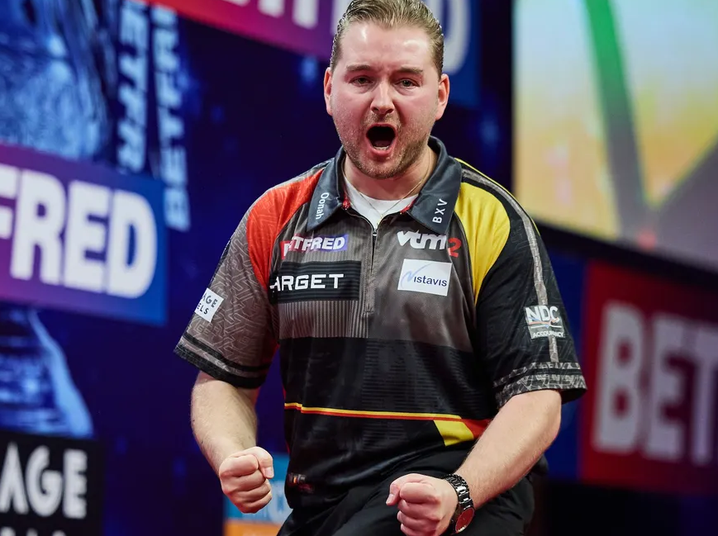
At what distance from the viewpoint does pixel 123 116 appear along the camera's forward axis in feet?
32.8

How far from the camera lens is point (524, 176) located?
1344 cm

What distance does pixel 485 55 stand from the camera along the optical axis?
512 inches

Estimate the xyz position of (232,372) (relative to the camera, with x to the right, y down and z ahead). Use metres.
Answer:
(-0.24, 0.20, 5.53)

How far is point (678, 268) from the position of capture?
1509cm

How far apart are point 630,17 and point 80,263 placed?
18.6ft

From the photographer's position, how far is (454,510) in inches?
189

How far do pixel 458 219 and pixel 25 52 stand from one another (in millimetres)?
4249

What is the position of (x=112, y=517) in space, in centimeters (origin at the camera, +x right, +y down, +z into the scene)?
(-82, 83, 976)

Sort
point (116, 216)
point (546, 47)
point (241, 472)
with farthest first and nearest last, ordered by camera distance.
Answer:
point (546, 47) → point (116, 216) → point (241, 472)

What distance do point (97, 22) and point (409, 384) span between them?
489cm

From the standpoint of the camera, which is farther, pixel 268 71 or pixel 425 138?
pixel 268 71

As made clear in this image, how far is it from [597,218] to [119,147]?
4591 mm

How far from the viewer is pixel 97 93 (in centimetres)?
986

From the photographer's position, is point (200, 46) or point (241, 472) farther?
point (200, 46)

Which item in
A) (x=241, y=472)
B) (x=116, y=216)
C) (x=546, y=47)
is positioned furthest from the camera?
(x=546, y=47)

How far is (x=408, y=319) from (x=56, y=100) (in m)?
4.50

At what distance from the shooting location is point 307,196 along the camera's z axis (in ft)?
18.6

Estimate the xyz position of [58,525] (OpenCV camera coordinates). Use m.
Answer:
(-0.95, 0.81, 9.32)

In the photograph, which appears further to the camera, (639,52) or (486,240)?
(639,52)

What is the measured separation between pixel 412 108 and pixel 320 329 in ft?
1.43

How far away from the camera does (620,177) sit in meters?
14.4

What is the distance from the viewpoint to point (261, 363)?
563 centimetres
